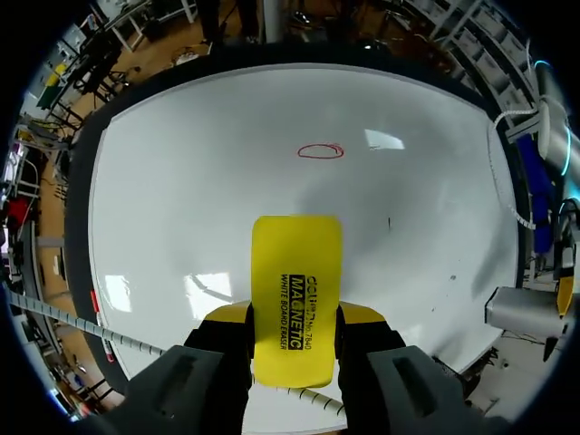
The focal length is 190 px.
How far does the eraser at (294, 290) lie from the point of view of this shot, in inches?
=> 3.5
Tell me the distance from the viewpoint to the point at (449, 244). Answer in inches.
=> 7.8
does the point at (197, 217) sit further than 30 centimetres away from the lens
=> no
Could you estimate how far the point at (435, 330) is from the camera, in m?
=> 0.188
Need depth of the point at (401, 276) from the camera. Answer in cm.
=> 19.3
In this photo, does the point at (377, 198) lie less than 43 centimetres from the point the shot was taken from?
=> yes
